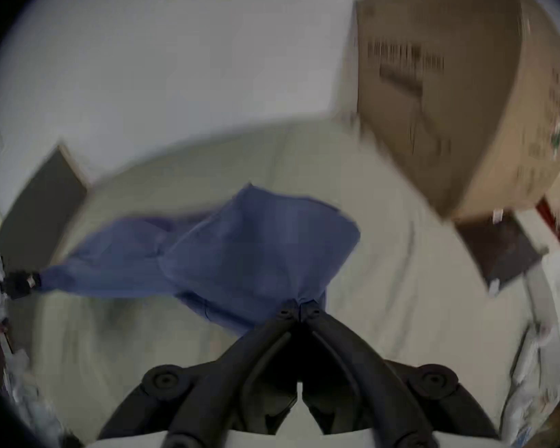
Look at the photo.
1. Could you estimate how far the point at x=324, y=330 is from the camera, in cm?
Estimated at 7.2 cm.
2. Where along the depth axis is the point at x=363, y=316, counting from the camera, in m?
0.214 m.
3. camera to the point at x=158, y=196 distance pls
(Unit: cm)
Depth: 45.7 cm.
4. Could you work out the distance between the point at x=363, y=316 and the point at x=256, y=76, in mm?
746 mm or so.
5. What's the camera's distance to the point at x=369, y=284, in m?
I'd estimate 0.239 m.
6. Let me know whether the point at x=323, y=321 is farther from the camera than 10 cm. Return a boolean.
False
